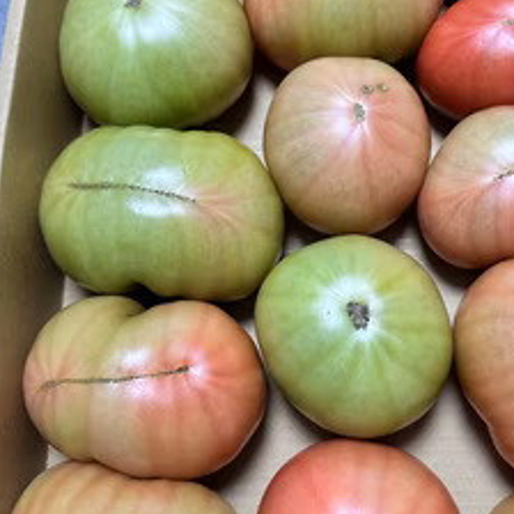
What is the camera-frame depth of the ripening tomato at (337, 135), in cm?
31.0
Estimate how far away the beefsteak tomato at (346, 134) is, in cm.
31.0
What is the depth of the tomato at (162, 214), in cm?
31.3
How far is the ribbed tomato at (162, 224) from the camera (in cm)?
31.3
